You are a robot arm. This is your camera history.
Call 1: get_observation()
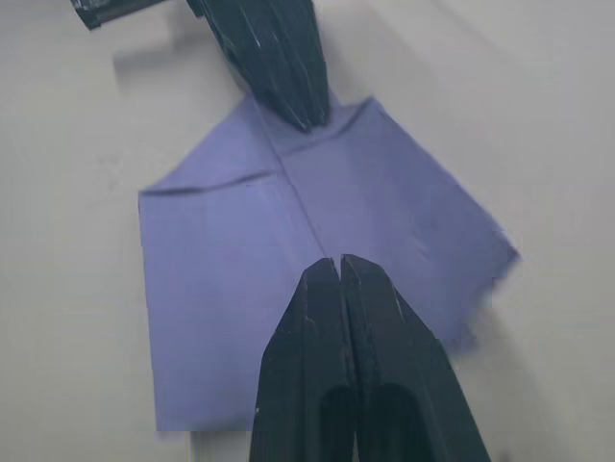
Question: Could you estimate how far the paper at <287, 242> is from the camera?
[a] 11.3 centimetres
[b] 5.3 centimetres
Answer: [a] 11.3 centimetres

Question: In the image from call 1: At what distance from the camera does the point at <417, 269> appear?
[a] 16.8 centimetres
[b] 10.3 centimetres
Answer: [b] 10.3 centimetres

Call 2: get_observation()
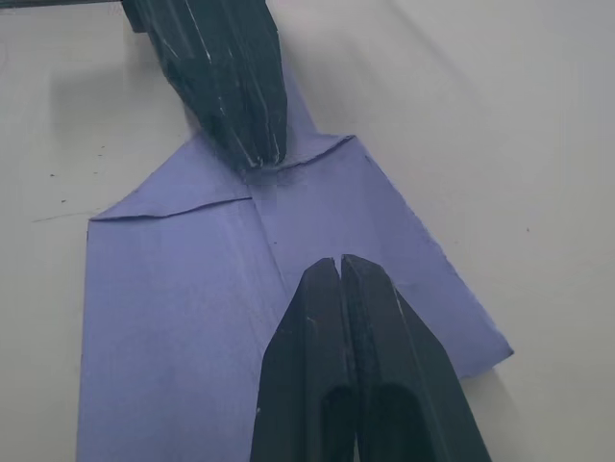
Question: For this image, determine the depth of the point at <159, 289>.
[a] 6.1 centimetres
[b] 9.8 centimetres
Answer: [b] 9.8 centimetres

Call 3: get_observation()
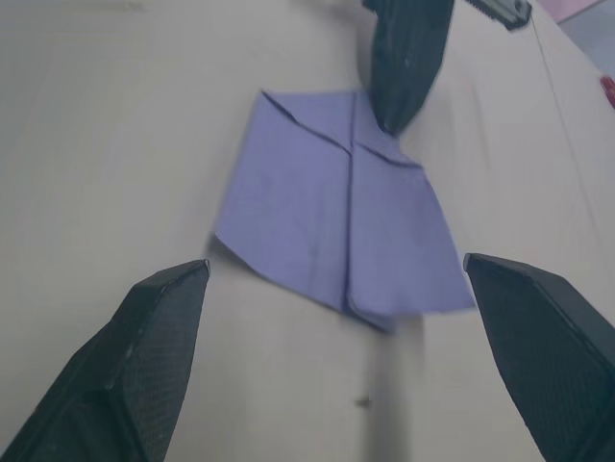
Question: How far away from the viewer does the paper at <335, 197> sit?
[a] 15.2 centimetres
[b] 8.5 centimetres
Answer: [a] 15.2 centimetres

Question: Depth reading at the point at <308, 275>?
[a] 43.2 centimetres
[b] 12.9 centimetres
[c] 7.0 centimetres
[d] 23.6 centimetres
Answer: [b] 12.9 centimetres

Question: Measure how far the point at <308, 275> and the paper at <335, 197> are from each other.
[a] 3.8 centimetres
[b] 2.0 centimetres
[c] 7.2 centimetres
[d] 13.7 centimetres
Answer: [a] 3.8 centimetres

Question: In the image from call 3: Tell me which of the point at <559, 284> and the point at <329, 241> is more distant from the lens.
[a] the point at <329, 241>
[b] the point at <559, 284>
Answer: [a] the point at <329, 241>

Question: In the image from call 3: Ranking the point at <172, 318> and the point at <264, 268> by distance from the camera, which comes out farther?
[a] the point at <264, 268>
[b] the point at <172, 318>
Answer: [a] the point at <264, 268>

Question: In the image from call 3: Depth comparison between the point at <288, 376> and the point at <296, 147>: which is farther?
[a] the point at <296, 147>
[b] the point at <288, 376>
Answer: [a] the point at <296, 147>

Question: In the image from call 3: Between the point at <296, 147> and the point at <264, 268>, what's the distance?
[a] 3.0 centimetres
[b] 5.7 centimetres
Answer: [b] 5.7 centimetres

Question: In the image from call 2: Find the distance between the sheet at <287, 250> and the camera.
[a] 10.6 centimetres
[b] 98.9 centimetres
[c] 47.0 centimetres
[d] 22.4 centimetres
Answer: [a] 10.6 centimetres

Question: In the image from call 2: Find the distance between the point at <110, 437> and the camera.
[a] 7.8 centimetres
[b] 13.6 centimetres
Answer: [a] 7.8 centimetres

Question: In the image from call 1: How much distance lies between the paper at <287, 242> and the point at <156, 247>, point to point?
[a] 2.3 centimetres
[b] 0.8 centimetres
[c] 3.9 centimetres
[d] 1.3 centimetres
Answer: [c] 3.9 centimetres

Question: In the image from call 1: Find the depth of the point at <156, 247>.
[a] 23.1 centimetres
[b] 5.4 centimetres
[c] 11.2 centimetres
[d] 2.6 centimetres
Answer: [c] 11.2 centimetres

